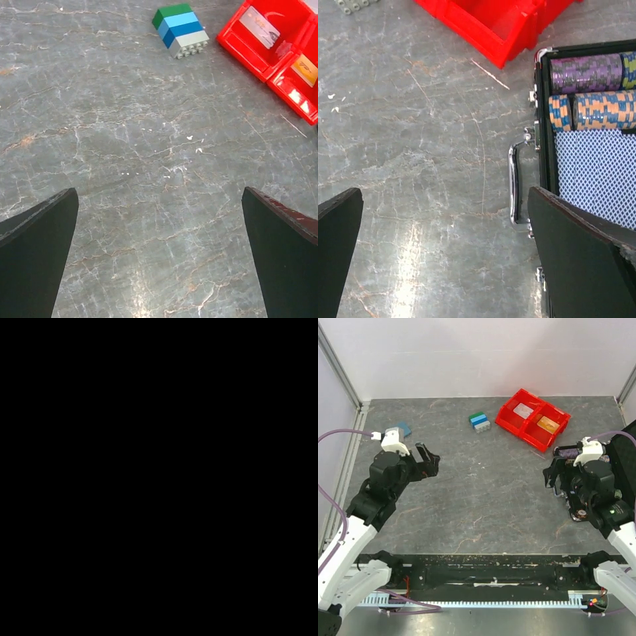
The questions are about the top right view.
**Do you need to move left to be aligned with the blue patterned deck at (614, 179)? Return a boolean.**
false

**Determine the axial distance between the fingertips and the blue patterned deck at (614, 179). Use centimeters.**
7.8

